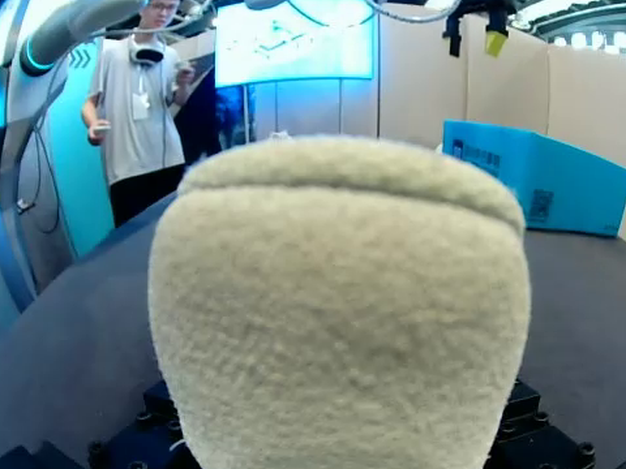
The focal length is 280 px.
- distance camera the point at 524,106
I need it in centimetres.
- 149.2 cm
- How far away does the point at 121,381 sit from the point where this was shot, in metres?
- 0.127 m
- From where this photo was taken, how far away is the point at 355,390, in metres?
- 0.037 m
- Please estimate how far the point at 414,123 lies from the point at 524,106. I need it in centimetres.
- 95.8 cm
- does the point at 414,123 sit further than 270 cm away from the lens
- no
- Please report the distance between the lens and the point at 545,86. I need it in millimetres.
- 1362 mm
